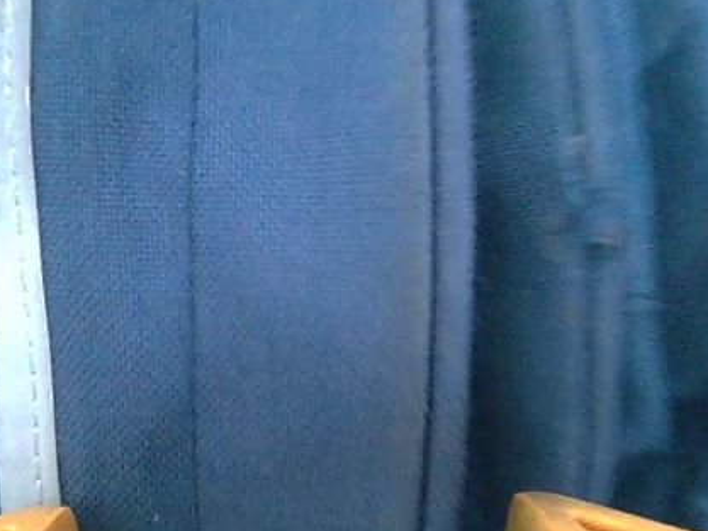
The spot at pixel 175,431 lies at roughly 9 cm from the camera.
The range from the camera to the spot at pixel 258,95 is 9 cm.
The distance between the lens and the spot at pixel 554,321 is 10 cm.
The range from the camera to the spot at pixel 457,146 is 9 cm.
